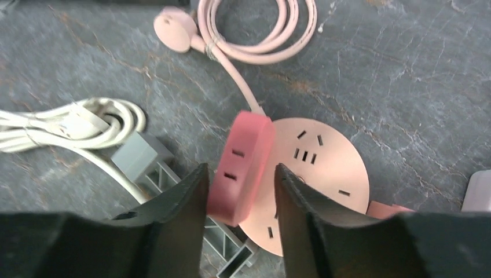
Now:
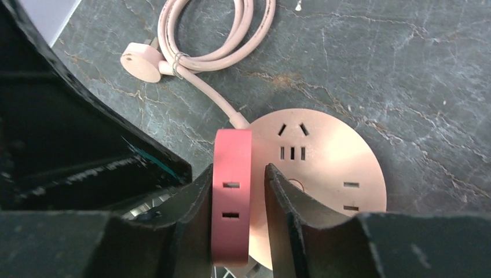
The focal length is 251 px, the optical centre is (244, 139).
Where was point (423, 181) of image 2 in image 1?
[401, 180]
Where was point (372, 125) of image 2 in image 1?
[368, 133]
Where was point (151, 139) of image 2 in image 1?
moved
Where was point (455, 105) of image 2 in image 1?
[427, 127]
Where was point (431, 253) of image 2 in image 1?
on the gripper
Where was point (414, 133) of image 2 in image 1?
[398, 143]
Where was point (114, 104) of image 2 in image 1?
[113, 76]
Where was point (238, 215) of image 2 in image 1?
moved
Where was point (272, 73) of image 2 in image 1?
[291, 78]
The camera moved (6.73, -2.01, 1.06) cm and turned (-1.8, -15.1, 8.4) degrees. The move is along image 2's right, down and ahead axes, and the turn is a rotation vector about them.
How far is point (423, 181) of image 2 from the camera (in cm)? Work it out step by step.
Match in image 1: (401, 180)
Lens distortion: small
Corrected for the turn = (401, 180) rotated by (1.8, 15.1, -8.4) degrees = (519, 146)
Parallax in x = 519 − 423 = 96 px
Pixels from centre = 519 − 244 = 275 px
Depth = (focal length × move right − pixels from centre × move ahead) ÷ parallax = (251 × 6.73 − 275 × 1.06) ÷ 96 = (1689.23 − 291.5) ÷ 96 = 1397.73 ÷ 96 = 14.6 cm
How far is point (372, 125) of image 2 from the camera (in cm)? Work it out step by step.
Match in image 1: (368, 133)
Lens distortion: small
Corrected for the turn = (368, 133) rotated by (1.8, 15.1, -8.4) degrees = (462, 96)
Parallax in x = 462 − 372 = 90 px
Pixels from centre = 462 − 244 = 218 px
Depth = (focal length × move right − pixels from centre × move ahead) ÷ parallax = (251 × 6.73 − 218 × 1.06) ÷ 90 = (1689.23 − 231.08) ÷ 90 = 1458.15 ÷ 90 = 16.2 cm
